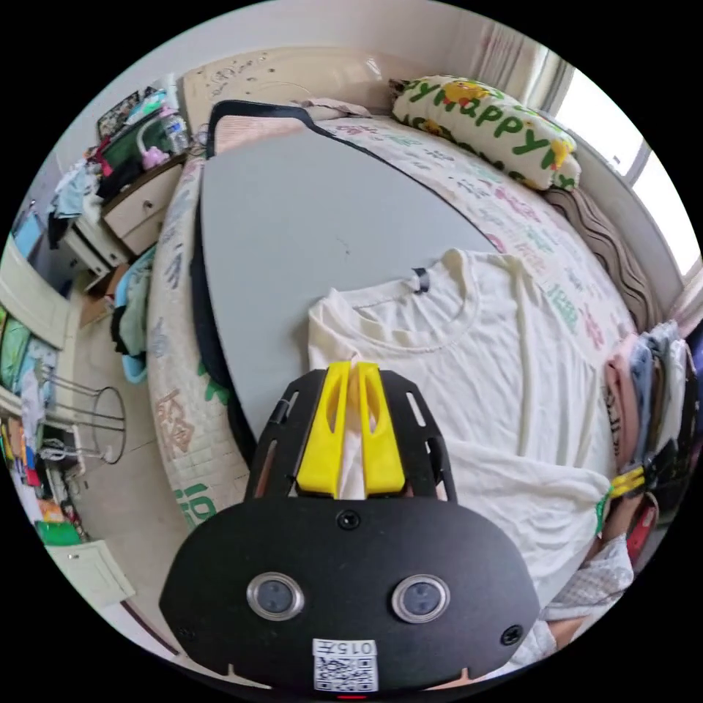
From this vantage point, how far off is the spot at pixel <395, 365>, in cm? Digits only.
20.5

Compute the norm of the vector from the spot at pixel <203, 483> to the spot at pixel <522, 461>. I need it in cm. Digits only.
36.4

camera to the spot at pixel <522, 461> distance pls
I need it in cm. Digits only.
17.0

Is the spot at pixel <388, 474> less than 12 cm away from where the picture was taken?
Yes.

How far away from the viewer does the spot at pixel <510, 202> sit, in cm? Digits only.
42.0

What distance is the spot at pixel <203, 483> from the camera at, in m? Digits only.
0.168

